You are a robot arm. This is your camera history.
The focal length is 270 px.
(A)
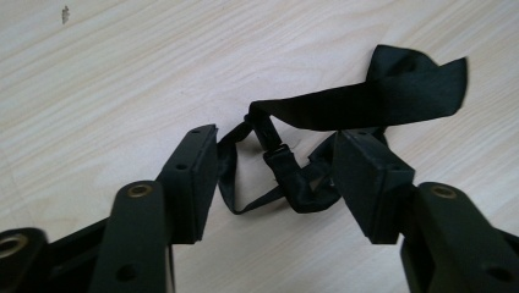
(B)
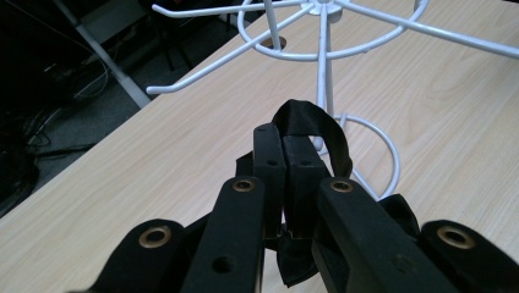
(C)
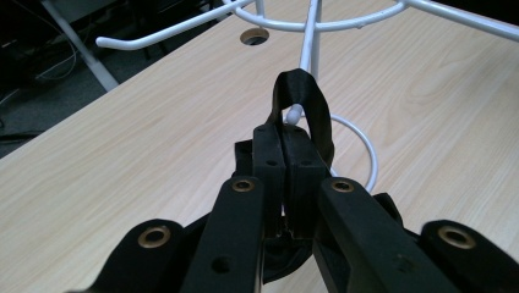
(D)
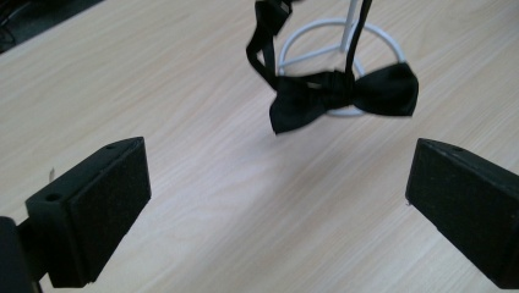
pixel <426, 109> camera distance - 263 millimeters
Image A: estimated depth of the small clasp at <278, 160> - 139 millimeters
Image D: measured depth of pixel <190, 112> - 285 millimeters
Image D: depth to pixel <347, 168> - 245 millimeters
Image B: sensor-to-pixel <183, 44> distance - 1560 millimeters
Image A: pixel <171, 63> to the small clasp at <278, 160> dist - 103 millimeters
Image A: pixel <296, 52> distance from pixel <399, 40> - 70 millimeters
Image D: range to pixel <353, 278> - 208 millimeters
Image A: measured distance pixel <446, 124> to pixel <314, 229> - 105 millimeters
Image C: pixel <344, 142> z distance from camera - 305 millimeters
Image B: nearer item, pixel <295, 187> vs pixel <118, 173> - Pixel <295, 187>
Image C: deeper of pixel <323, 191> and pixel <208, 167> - Pixel <208, 167>
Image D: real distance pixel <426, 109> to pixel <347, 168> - 106 millimeters
